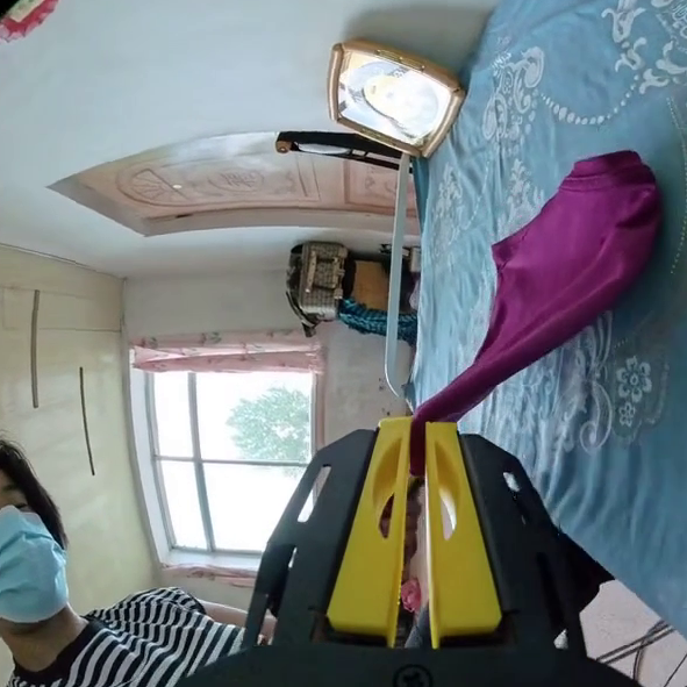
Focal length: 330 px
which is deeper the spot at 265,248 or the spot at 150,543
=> The spot at 150,543.
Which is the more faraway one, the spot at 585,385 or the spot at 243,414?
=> The spot at 243,414.
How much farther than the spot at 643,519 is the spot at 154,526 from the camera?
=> Approximately 3.51 metres.
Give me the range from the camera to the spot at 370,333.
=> Approximately 3.45 metres.
